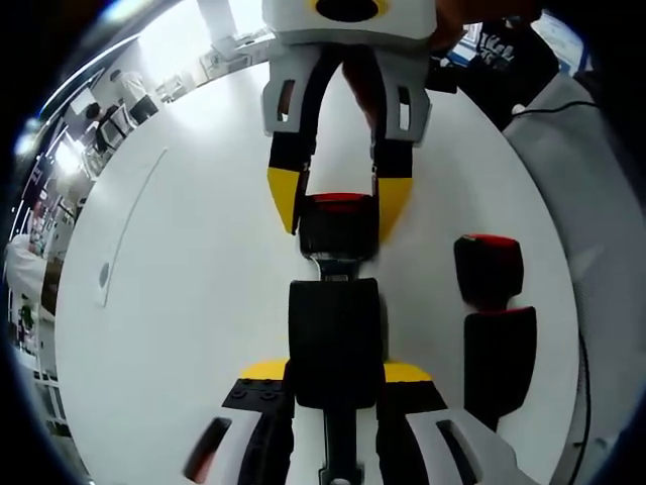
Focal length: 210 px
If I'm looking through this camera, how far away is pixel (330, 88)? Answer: 25.2cm
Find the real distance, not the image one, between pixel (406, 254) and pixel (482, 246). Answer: 5.5cm
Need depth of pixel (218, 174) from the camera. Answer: 19.7cm
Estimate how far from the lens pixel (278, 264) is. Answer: 15.0cm
